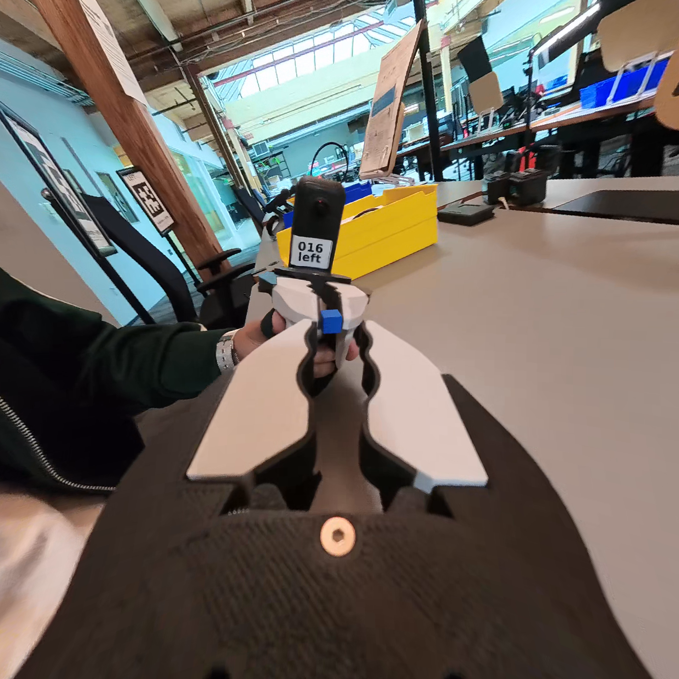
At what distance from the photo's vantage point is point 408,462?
6.7 centimetres

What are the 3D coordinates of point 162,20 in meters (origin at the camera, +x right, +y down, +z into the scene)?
(-2.344, -4.236, 3.781)

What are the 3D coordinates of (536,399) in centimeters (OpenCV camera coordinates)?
(14.7, 4.4, 21.2)

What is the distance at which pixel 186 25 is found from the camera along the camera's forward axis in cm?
437.7

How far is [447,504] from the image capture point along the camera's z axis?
6.0 cm

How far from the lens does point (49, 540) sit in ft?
0.71

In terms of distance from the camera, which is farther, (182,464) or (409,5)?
(409,5)

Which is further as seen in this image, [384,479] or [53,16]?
[53,16]

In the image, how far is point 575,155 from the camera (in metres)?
2.03

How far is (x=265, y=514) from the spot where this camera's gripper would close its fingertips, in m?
0.10

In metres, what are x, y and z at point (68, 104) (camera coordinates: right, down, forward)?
(-4.019, -3.479, 4.224)

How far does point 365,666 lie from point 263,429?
1.89 inches

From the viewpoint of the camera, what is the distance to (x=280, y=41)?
4632 millimetres

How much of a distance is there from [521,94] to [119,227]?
10.499 feet

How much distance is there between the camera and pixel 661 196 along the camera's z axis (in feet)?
1.38

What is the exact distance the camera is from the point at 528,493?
6.2cm

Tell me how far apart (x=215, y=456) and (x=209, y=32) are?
6450 mm

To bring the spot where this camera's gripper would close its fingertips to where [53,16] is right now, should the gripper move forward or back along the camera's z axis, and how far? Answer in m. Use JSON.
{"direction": "forward", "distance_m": 1.074}

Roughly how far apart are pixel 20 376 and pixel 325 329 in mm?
299

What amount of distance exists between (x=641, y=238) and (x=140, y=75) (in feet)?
22.29

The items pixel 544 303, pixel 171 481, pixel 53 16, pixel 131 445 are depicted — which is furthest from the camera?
pixel 53 16

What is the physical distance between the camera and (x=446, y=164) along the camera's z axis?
12.667 ft

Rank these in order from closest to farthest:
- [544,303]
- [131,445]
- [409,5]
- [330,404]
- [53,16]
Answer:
[330,404] → [544,303] → [131,445] → [53,16] → [409,5]

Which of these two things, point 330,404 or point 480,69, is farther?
point 480,69

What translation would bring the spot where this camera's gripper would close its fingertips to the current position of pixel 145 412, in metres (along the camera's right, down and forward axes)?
(-0.266, 0.107, 0.245)

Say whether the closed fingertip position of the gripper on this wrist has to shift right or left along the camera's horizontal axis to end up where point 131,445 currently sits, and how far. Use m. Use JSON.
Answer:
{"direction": "left", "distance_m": 0.240}

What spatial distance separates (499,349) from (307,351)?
22.9 cm
